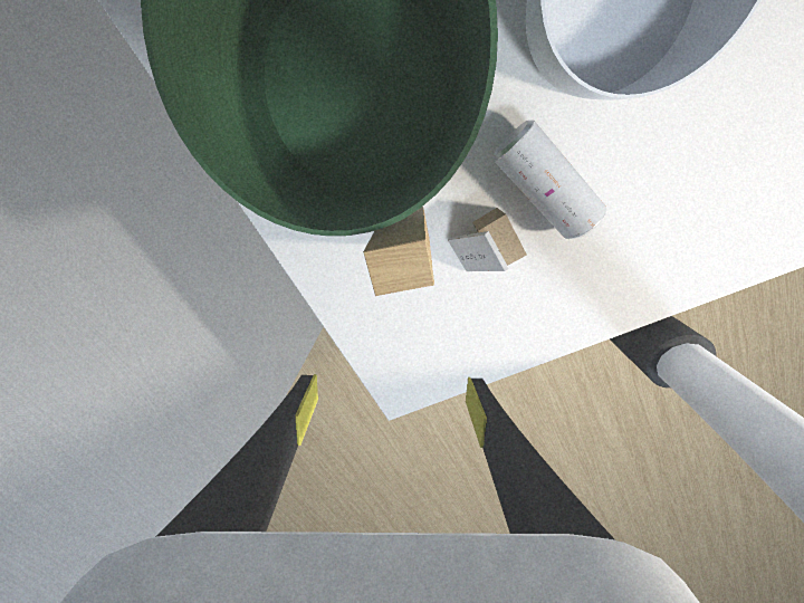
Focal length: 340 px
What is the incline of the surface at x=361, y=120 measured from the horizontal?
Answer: 0°
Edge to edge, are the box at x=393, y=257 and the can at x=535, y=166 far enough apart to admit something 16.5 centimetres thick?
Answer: no
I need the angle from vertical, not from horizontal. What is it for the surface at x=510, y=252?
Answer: 90°
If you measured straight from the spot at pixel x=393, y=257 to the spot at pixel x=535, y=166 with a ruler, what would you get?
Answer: 19.1 centimetres
